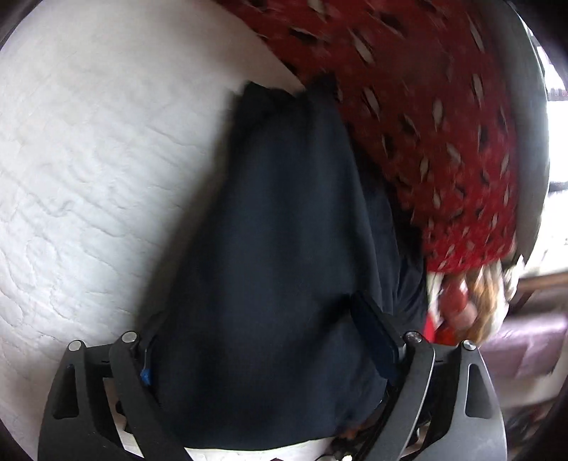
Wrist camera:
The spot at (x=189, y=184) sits 4.3in from the camera.
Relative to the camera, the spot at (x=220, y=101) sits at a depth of 4.9in.
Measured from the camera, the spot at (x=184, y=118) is 4.2in away.
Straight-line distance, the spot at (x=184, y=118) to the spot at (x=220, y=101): 1.3in.
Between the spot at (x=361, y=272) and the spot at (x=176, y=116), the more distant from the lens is the spot at (x=361, y=272).
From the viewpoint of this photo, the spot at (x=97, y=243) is 2.9in away.
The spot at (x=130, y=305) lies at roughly 3.2in from the camera.
